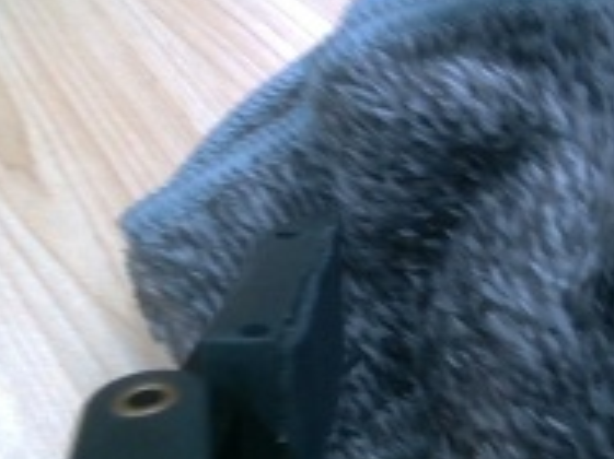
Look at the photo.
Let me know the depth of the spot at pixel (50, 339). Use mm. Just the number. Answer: 165
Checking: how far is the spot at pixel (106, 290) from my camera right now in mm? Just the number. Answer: 170
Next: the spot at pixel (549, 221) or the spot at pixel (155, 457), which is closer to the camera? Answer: spot at pixel (155, 457)
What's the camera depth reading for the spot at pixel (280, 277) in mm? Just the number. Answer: 82
